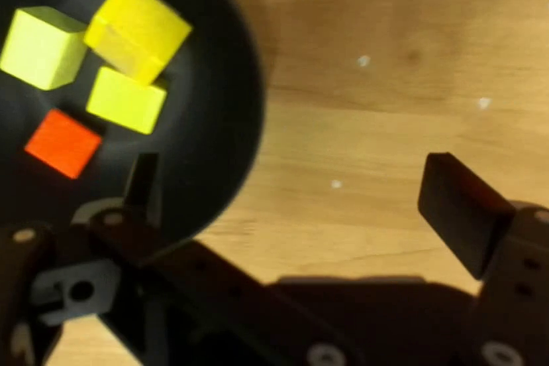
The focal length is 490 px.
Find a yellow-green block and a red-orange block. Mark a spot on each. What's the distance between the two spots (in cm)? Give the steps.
Yellow-green block: at (43, 53), depth ≈ 24.5 cm
Red-orange block: at (63, 142), depth ≈ 27.5 cm
Difference across the image ≈ 4.6 cm
Depth difference = 27.5 - 24.5 = 3.0 cm
Straight-line distance = √(difference across the image² + depth difference²) = √(4.6² + 3.0²) = 5.5 cm
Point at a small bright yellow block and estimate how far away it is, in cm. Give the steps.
Pixel: (137, 32)
Opposite edges: (101, 6), (171, 58)
Apparent span = √((171 - 101)² + (58 - 6)²) = 87 px
Real span ≈ 4.0 cm
Distance from the camera = focal length × real span / apparent span = 490 × 4.0 / 87 = 22.5 cm
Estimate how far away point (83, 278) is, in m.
0.11
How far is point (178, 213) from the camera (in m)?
0.26
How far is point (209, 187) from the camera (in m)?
0.25
